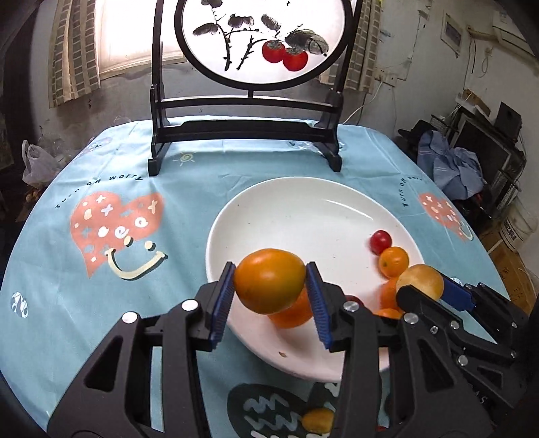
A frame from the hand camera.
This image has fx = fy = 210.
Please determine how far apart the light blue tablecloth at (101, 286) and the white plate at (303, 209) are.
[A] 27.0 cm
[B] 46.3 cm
[A] 27.0 cm
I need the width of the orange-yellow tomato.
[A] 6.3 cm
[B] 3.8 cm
[B] 3.8 cm
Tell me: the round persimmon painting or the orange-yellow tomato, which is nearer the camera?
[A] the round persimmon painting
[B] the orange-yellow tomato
[B] the orange-yellow tomato
